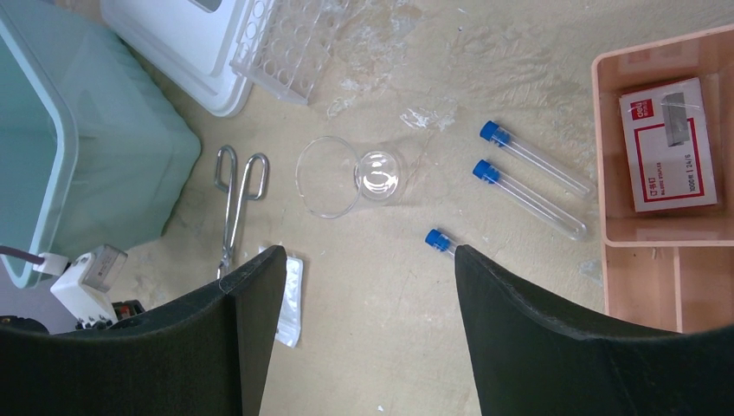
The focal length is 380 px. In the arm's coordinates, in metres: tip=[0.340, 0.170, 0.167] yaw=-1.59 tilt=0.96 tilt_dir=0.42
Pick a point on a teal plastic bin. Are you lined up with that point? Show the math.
Teal plastic bin: pixel (100, 147)
Going straight down, the gripper lands at: (478, 222)
Offset right in the picture ≈ -0.295 m
Offset up in the picture ≈ 0.061 m
Picture right, in the arm's axes = (cos(yaw), sin(yaw)) = (cos(-1.59), sin(-1.59)) = (-0.019, -1.000)
Picture up, in the arm's axes = (-sin(yaw), cos(yaw)) = (1.000, -0.019)
Move = offset right × picture right + offset up × picture up = -0.295 × (-0.019, -1.000) + 0.061 × (1.000, -0.019) = (0.067, 0.294) m
Goal = tip + move = (0.340, 0.170) + (0.067, 0.294) = (0.407, 0.464) m
Distance to move = √(0.067² + 0.294²) = 0.302 m
Lined up (within 0.02 m)? 0.302 ≥ 0.02, so no
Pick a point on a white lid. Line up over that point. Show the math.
White lid: pixel (184, 34)
Going straight down, the gripper lands at: (478, 222)
Offset right in the picture ≈ -0.314 m
Offset up in the picture ≈ 0.194 m
Picture right, in the arm's axes = (cos(yaw), sin(yaw)) = (cos(-1.59), sin(-1.59)) = (-0.019, -1.000)
Picture up, in the arm's axes = (-sin(yaw), cos(yaw)) = (1.000, -0.019)
Move = offset right × picture right + offset up × picture up = -0.314 × (-0.019, -1.000) + 0.194 × (1.000, -0.019) = (0.200, 0.310) m
Goal = tip + move = (0.340, 0.170) + (0.200, 0.310) = (0.540, 0.480) m
Distance to move = √(0.200² + 0.310²) = 0.369 m
Lined up before moving (within 0.02 m)? 0.369 ≥ 0.02, so no
